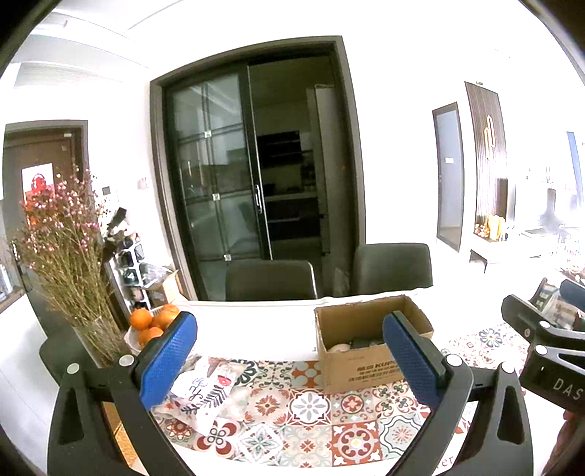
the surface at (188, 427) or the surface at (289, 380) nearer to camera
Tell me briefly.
The surface at (188, 427) sits closer.

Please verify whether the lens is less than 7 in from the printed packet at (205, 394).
no

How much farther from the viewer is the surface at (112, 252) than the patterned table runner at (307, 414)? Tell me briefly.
By about 43.5 in.

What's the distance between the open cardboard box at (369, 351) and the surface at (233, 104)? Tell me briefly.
Looks like 68.6 in.

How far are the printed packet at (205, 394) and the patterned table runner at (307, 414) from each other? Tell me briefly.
It's about 8.6 in.

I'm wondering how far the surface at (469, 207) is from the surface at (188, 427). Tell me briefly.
About 129.8 in, straight-line.

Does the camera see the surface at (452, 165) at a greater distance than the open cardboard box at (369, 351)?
yes

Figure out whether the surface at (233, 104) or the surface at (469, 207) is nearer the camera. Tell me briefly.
The surface at (233, 104) is the nearer one.

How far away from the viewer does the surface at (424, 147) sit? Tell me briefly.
50.8 in from the camera.

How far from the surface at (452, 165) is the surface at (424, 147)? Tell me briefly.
Estimated: 90.5 in.

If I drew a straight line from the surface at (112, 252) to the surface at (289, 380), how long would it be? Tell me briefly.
Estimated: 72.6 in.

